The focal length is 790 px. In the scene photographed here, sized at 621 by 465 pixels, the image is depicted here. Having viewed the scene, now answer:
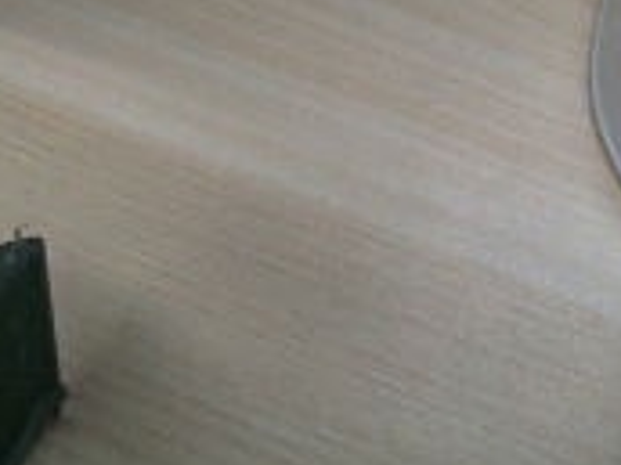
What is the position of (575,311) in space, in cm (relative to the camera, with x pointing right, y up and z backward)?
(3.6, -1.1, -10.5)

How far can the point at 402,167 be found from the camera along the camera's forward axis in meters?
0.116

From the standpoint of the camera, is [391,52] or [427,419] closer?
[427,419]

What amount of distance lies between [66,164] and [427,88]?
0.056 m

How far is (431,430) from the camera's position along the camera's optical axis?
9.8 centimetres

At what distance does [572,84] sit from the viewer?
122 millimetres

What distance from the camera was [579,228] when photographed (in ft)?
0.362

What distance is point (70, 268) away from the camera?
110 millimetres

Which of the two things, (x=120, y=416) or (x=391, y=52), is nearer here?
(x=120, y=416)

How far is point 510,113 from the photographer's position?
12.0 cm

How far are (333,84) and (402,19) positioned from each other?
0.70 inches

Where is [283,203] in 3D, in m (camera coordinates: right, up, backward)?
(-0.004, 0.004, -0.114)

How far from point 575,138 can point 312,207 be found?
41mm

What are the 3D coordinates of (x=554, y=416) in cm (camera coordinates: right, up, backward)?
(3.1, -2.3, -9.8)

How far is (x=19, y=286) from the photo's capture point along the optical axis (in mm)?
78

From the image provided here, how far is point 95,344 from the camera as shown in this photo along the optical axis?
0.104 m

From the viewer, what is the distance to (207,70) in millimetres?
125

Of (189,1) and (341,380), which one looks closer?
(341,380)

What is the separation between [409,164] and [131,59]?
48 mm

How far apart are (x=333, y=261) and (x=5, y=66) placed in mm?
63

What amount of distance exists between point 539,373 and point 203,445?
4.4 centimetres
